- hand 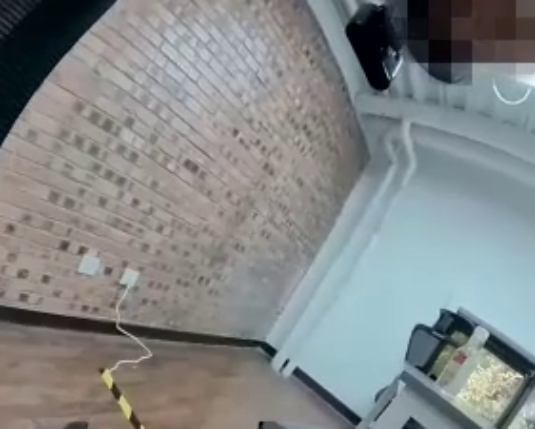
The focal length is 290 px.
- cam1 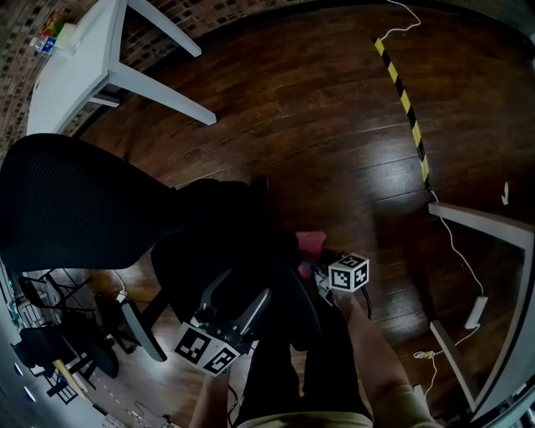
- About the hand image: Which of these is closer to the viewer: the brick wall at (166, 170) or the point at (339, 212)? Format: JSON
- {"result": "brick wall at (166, 170)"}
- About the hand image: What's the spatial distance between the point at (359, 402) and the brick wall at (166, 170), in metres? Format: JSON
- {"result_m": 2.40}
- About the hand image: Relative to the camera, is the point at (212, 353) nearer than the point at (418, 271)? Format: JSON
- {"result": true}
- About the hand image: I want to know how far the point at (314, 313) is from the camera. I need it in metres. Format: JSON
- {"result_m": 2.61}
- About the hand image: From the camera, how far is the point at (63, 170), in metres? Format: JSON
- {"result_m": 0.94}
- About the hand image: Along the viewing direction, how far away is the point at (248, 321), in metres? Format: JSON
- {"result_m": 2.42}
